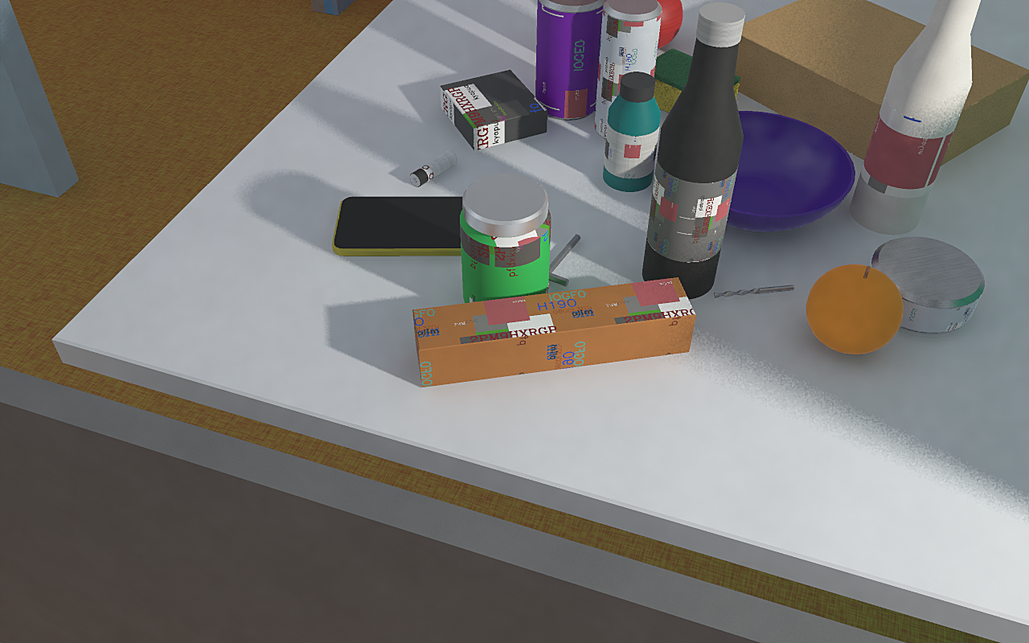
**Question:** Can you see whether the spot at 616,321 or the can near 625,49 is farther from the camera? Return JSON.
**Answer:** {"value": "can near 625,49"}

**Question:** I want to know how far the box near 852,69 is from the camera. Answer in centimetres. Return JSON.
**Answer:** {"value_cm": 90.5}

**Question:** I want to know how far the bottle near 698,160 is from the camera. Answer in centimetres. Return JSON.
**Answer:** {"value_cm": 66.5}

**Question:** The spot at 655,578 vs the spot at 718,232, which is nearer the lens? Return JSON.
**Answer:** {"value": "spot at 655,578"}

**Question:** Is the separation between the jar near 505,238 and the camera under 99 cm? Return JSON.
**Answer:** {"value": true}

